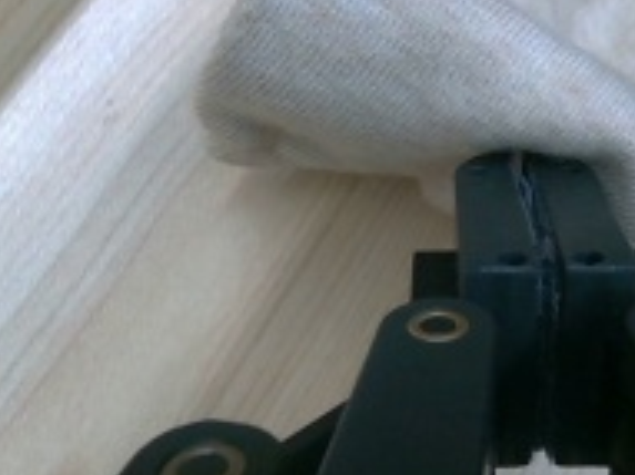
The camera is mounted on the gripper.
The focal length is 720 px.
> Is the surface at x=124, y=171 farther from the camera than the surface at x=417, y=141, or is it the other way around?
The surface at x=124, y=171.
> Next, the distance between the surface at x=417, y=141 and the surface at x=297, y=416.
5.9 centimetres.
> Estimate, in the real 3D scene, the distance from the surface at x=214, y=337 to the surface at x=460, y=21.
7.2 centimetres.
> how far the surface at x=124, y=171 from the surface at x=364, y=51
6.4 centimetres.
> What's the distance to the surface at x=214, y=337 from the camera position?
12.9 centimetres.
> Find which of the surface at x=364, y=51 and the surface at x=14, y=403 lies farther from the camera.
The surface at x=14, y=403.
